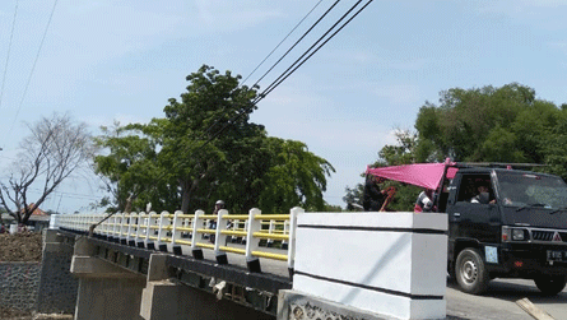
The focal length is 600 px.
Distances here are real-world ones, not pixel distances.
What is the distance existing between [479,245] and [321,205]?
33745 millimetres

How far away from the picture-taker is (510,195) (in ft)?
27.4

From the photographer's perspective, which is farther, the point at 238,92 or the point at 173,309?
the point at 238,92

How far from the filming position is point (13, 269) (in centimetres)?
3239

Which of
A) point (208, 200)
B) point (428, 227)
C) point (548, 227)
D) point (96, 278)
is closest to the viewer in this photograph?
point (428, 227)

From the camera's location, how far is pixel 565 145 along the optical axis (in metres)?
27.5

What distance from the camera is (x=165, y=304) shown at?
1377 cm

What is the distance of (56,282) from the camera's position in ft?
108

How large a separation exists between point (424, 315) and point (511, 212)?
3.18 metres

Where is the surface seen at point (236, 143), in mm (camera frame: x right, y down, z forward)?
(-2730, -978, 35582)

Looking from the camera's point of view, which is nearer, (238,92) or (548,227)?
(548,227)

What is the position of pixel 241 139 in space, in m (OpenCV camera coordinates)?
(-2.47, -1.22, 36.12)

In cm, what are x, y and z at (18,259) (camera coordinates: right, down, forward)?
(-1434, 539, 3427)

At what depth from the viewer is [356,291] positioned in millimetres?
6274

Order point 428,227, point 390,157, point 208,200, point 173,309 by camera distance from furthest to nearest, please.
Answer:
point 390,157
point 208,200
point 173,309
point 428,227

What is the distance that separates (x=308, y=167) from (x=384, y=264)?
3600 cm

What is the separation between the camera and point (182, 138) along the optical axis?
3593 cm

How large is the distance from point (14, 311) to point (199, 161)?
39.3ft

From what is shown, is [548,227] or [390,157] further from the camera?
[390,157]

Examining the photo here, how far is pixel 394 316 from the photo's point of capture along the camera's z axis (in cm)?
559

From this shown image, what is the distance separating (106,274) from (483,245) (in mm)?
19651

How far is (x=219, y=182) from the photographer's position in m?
36.2

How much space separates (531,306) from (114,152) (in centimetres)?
3778
